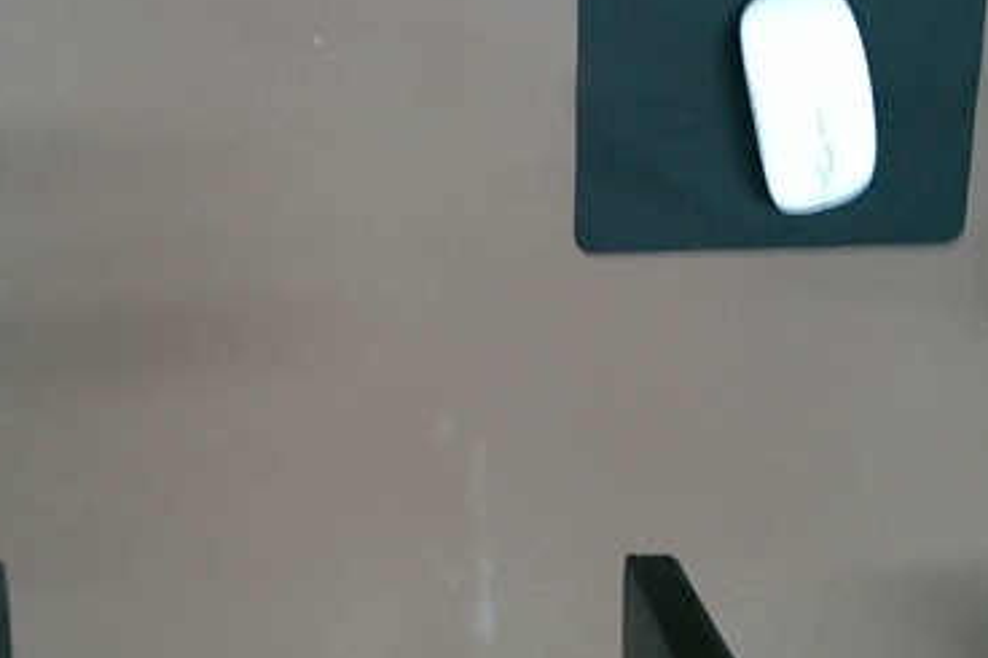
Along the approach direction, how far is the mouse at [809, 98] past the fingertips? Approx. 360 mm.
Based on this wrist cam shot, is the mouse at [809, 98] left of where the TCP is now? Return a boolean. False
